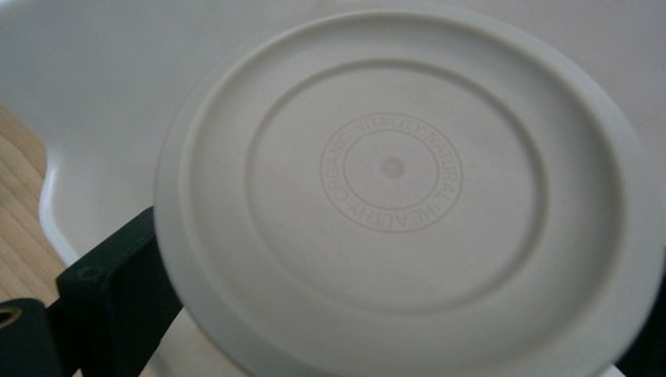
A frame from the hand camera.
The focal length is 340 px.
**How far does the camera sit from the spot at (145, 90)?**
118 millimeters.

**How far apart, point to point, are the spot at (46, 204) and the spot at (145, 90)?**
47 millimeters.

**i need the depth for the spot at (58, 62)**
93 millimeters.

**Which one's further back, the spot at (46, 204) or the spot at (102, 256)?**
The spot at (46, 204).

